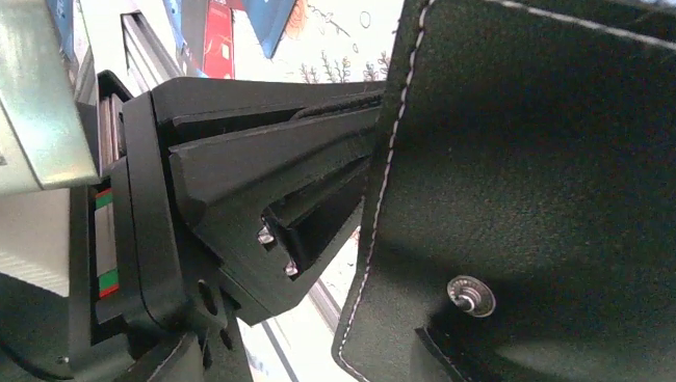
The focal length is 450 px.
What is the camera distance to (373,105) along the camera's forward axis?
0.126 m

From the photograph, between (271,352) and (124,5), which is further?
(124,5)

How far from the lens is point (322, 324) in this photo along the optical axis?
9.88 inches

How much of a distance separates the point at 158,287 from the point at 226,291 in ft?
0.123

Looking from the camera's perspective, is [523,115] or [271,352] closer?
[523,115]

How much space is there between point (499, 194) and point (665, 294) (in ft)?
0.090

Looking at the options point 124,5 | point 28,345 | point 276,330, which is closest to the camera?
point 28,345

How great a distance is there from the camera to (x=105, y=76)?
0.458 feet

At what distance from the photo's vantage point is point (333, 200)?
143 millimetres

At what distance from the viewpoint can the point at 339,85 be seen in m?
0.130

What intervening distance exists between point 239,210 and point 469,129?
57mm

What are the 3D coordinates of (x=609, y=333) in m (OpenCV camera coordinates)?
(0.045, 0.024, 0.077)

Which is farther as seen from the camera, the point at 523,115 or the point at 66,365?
the point at 66,365

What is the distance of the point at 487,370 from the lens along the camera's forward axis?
0.237 feet

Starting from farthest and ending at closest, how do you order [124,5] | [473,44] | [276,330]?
[124,5], [276,330], [473,44]

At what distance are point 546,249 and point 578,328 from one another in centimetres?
1.7

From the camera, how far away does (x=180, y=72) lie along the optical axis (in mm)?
389

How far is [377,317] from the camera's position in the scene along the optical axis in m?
0.098

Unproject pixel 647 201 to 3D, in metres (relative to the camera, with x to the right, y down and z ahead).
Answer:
(0.041, 0.001, 0.062)

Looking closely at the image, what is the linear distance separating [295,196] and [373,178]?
2.39 inches

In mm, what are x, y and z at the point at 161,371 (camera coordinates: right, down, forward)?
(-29, 29, 70)

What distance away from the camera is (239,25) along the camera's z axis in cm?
25.5

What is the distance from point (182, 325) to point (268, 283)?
4.1cm
